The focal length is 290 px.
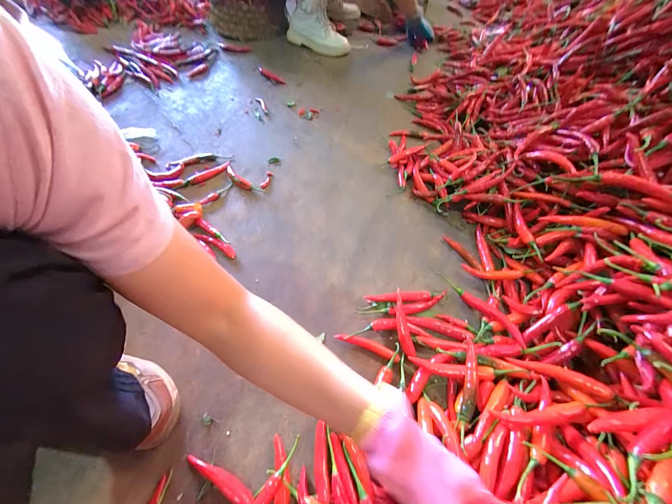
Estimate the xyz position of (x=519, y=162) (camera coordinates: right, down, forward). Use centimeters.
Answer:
(39.7, -19.3, 62.6)

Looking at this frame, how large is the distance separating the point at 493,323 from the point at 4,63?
597mm

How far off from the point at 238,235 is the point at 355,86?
2.483ft

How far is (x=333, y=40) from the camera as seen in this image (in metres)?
1.05

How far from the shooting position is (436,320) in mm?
519

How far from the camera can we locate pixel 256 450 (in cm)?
41.1

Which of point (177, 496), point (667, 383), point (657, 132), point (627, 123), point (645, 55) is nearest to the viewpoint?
point (667, 383)

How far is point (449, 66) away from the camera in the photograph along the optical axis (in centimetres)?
110.3

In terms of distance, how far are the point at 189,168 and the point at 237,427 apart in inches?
23.80

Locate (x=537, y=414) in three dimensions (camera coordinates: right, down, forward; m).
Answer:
(0.257, 0.208, 0.369)

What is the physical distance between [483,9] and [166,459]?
1.93m

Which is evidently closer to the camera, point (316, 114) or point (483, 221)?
point (483, 221)

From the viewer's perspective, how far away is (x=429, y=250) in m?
0.62

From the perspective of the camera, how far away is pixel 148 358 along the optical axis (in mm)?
469

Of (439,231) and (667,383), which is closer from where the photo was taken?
(667,383)

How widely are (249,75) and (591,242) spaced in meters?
1.06

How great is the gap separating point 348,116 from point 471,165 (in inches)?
16.22

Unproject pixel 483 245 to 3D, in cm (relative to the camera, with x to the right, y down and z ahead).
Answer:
(31.7, -1.4, 62.5)

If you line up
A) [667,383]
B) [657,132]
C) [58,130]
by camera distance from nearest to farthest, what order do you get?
[58,130], [667,383], [657,132]

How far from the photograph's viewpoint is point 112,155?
0.561ft

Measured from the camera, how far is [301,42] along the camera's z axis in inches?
42.99

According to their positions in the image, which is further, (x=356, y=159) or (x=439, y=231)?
(x=356, y=159)

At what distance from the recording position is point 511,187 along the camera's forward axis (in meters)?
0.64
